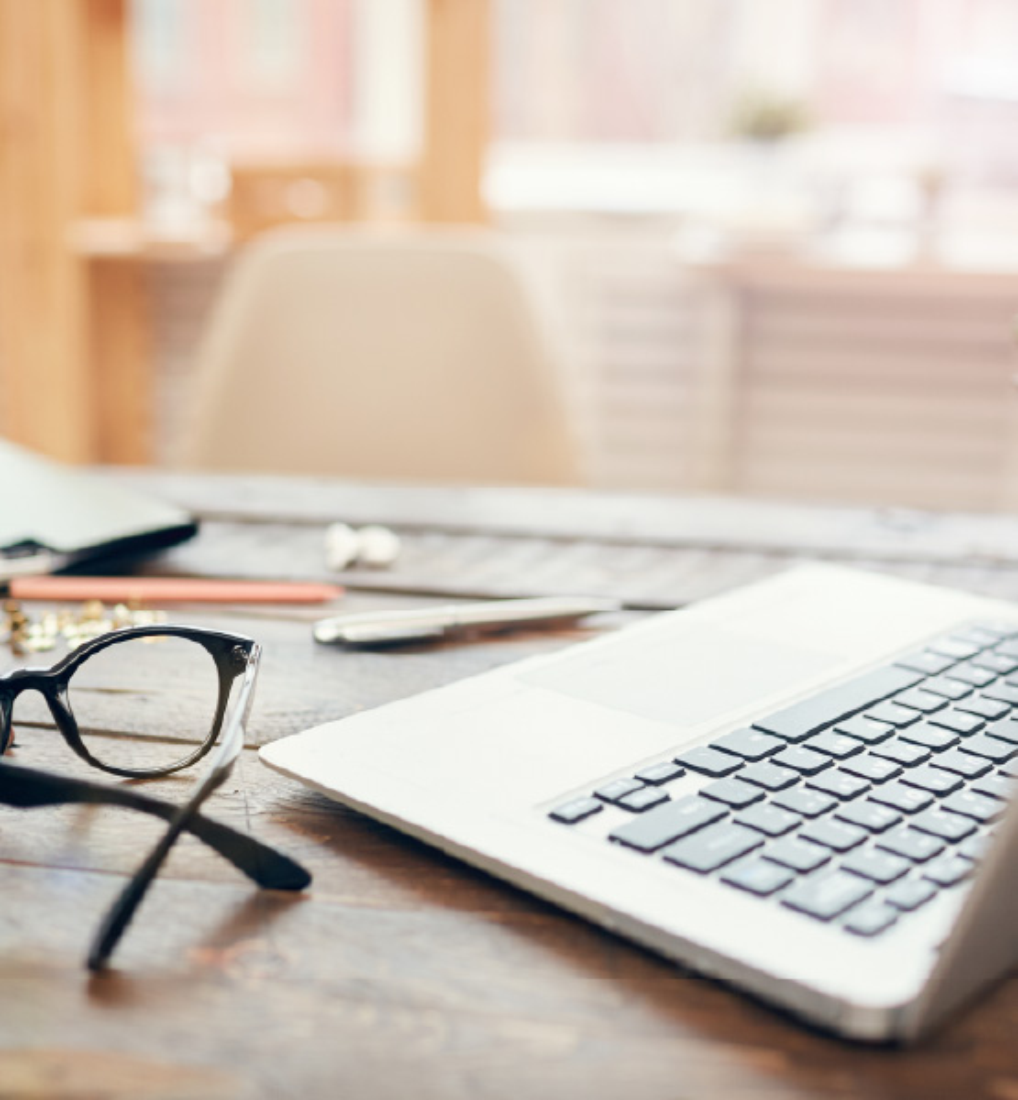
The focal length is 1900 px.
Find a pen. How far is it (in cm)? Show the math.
Pixel: (453, 618)
Edge pixels: (314, 633), (615, 604)
Size in pixels = sqrt((615 - 314)^2 + (633 - 604)^2) = 302 px
Actual size: about 12.1 cm
Distance = focal length * actual size / size in pixels = 1900 * 12.1 / 302 = 76.1 cm
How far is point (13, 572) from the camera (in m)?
0.80
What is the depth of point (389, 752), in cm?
60.0
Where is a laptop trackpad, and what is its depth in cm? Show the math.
Pixel: (685, 673)
Edge pixels: (520, 677), (842, 659)
Size in pixels = sqrt((842 - 520)^2 + (677 - 659)^2) = 323 px
Actual size: about 11.4 cm
Distance = focal length * actual size / size in pixels = 1900 * 11.4 / 323 = 67.1 cm
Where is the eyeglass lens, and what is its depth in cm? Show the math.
Pixel: (145, 701)
Edge pixels: (77, 725), (217, 675)
Size in pixels = sqrt((217 - 77)^2 + (725 - 675)^2) = 149 px
Actual size: about 5.2 cm
Distance = focal length * actual size / size in pixels = 1900 * 5.2 / 149 = 66.3 cm
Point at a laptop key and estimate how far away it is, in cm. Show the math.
Pixel: (837, 703)
Edge pixels: (756, 728), (918, 673)
Size in pixels = sqrt((918 - 756)^2 + (728 - 673)^2) = 171 px
Actual size: about 5.6 cm
Distance = focal length * actual size / size in pixels = 1900 * 5.6 / 171 = 62.2 cm
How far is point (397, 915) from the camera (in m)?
0.54
